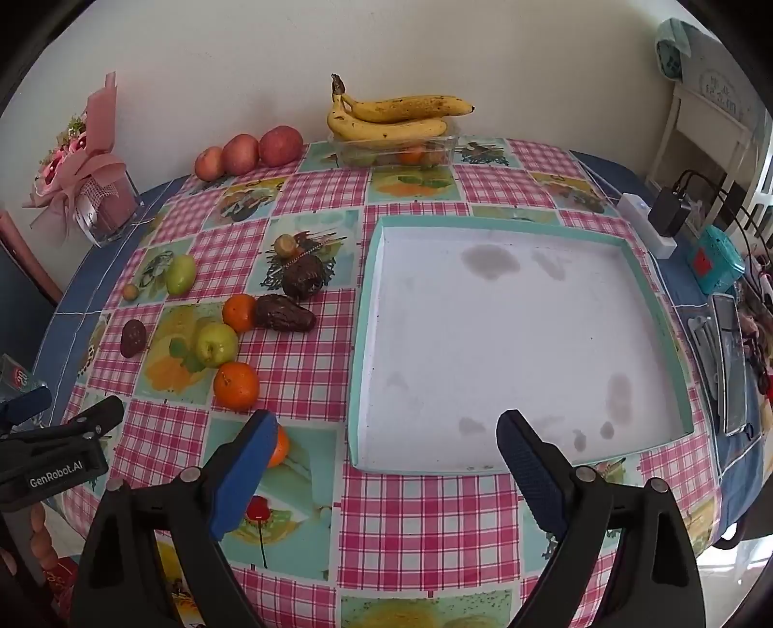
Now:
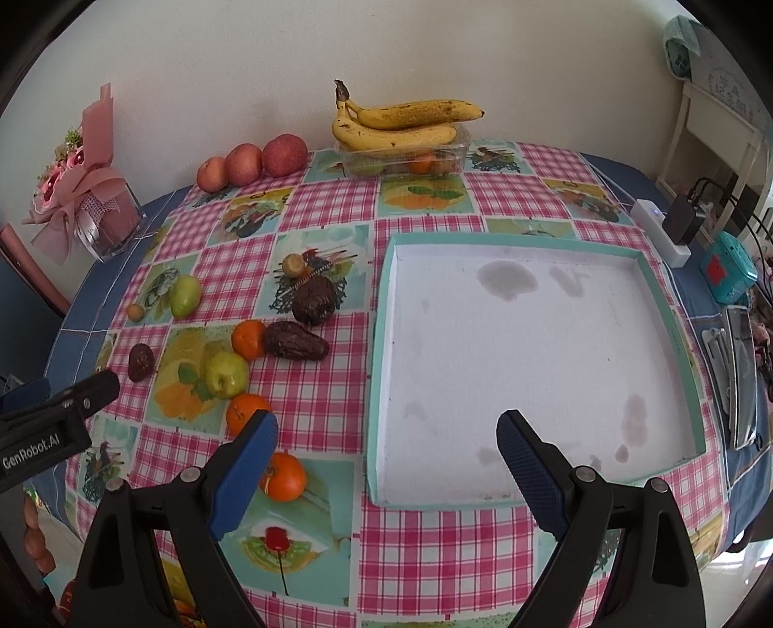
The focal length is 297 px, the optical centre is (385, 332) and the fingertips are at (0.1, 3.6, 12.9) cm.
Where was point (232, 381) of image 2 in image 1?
[221, 348]
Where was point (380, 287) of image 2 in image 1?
[367, 266]
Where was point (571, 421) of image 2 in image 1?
[553, 397]
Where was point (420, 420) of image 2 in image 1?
[402, 389]
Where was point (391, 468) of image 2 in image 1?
[372, 436]
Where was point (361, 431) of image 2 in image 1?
[344, 399]
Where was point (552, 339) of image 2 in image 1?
[534, 318]
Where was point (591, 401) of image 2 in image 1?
[573, 378]
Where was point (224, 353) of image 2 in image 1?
[215, 324]
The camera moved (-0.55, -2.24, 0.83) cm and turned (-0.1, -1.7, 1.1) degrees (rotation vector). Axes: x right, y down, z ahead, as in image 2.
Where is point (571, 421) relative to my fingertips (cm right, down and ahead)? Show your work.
Match in image 1: (553, 397)
Lens distortion: too large to triangulate
Depth by eye ≈ 19.1 cm
Right of the camera ≈ 14.5 cm
Down from the camera ≈ 6.9 cm
From the fingertips = (right, down, depth) - fingertips = (14.5, 6.9, 19.1) - (0.1, 3.6, 12.9) = (14.4, 3.3, 6.2) cm
Would the fingertips close on that exact spot? no
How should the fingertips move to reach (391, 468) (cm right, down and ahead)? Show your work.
Match in image 1: (372, 436)
Lens distortion: too large to triangulate
Depth by eye ≈ 19.4 cm
Right of the camera ≈ 0.4 cm
Down from the camera ≈ 9.6 cm
From the fingertips = (right, down, depth) - fingertips = (0.4, 9.6, 19.4) - (0.1, 3.6, 12.9) = (0.3, 6.0, 6.5) cm
Would the fingertips close on that exact spot? no
